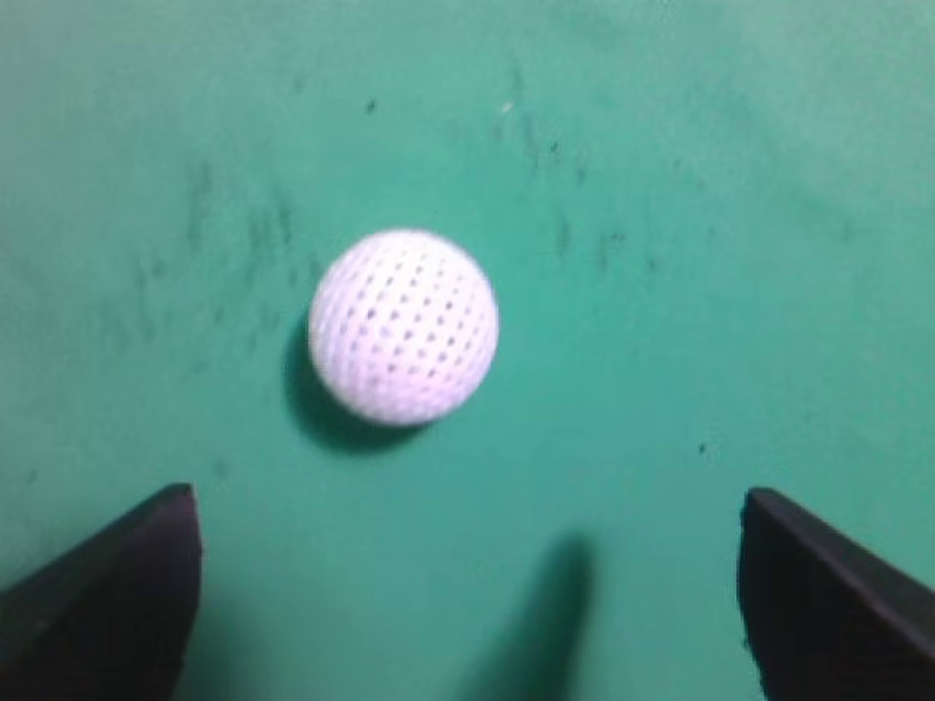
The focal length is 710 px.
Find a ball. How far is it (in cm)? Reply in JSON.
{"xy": [403, 317], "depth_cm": 14.0}
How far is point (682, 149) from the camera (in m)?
0.17
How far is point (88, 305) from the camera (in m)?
0.17
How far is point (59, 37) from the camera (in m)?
0.17
